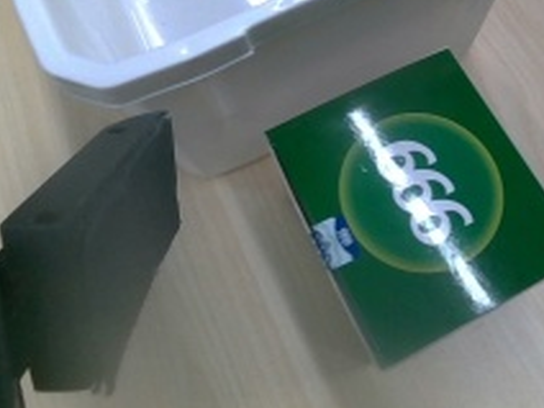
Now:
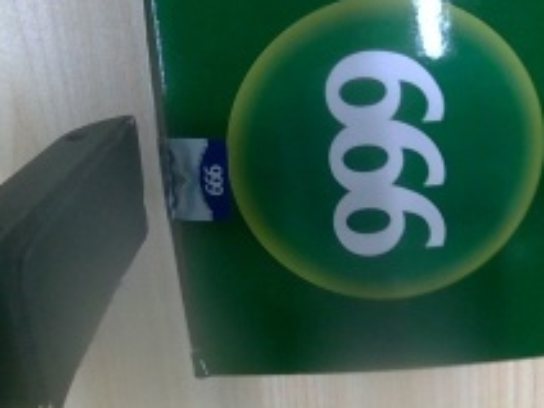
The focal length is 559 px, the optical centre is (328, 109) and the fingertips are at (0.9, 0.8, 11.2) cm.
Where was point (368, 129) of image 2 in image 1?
[406, 178]
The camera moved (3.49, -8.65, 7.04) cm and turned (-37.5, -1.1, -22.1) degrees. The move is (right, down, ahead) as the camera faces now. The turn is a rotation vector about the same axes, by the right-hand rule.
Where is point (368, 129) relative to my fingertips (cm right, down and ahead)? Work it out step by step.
In image 1: (406, 178)
Lens distortion: small
Without the rotation = (406, 178) rotated by (37.5, 1.1, 22.1) degrees = (470, -176)
Disparity in y = -176 − 129 = -305 px
Pixels from centre = -176 − 109 = -285 px
Depth = (focal length × move down − pixels from centre × move ahead) / disparity = (559 × (-8.65) − (-285) × 7.04) / (-305) = (-4835.35 − (-2006.4)) / (-305) = -2828.95 / (-305) = 9.3 cm
Right of the camera = (x − centre x) × depth / focal length = (368 − 328) × 9.3 / 559 = 0.7 cm
Down from the camera = (y − centre y) × depth / focal length = (129 − 109) × 9.3 / 559 = 0.3 cm
Offset = (right, down, depth) − fingertips = (0.7, 0.3, 9.3) − (0.9, 0.8, 11.2) = (-0.2, -0.5, -1.9) cm
Between the fingers? maybe
